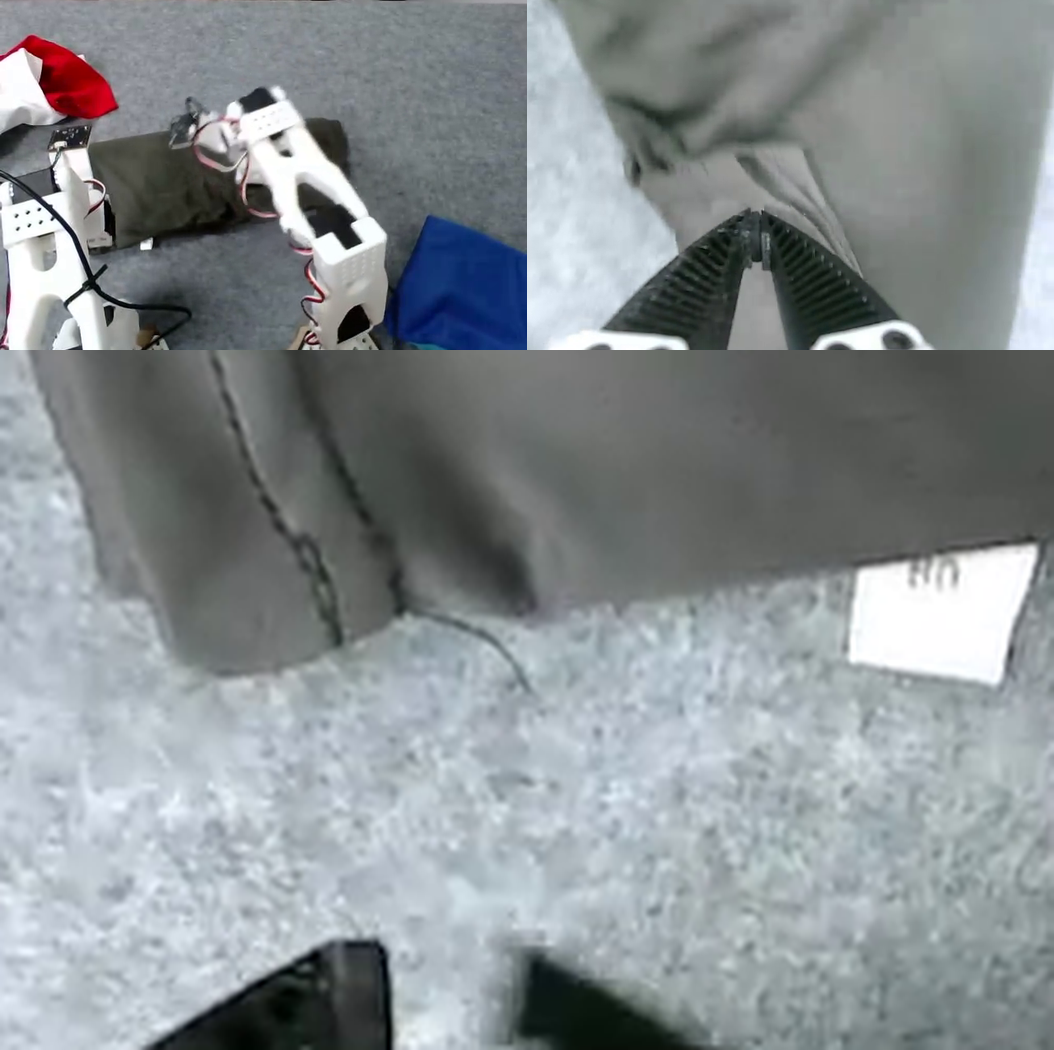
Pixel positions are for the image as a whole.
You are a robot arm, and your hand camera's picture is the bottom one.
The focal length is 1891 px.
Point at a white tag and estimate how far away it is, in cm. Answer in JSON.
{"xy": [955, 610], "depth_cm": 18.3}
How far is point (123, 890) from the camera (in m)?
0.197
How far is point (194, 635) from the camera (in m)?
0.185
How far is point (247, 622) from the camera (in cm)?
18.4
